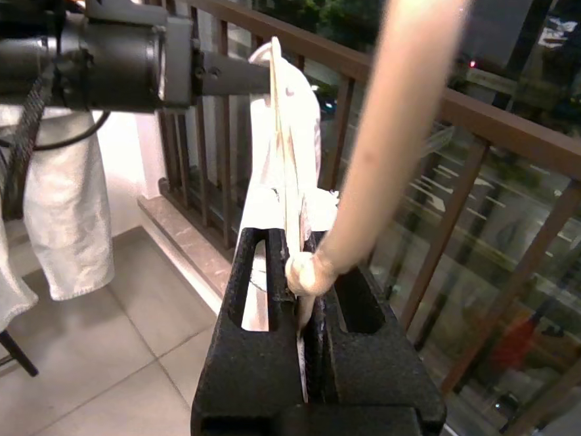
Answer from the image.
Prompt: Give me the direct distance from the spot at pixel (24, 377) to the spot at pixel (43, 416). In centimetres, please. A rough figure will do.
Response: 18 centimetres or so.

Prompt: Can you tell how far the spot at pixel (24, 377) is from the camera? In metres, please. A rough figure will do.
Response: Depth: 1.39 metres.

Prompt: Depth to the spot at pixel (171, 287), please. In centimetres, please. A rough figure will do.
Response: The depth is 163 centimetres.

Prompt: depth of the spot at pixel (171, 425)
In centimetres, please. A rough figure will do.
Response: It's 127 centimetres away.

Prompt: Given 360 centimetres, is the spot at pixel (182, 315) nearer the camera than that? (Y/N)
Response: Y

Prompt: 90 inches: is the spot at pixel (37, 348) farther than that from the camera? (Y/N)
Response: N

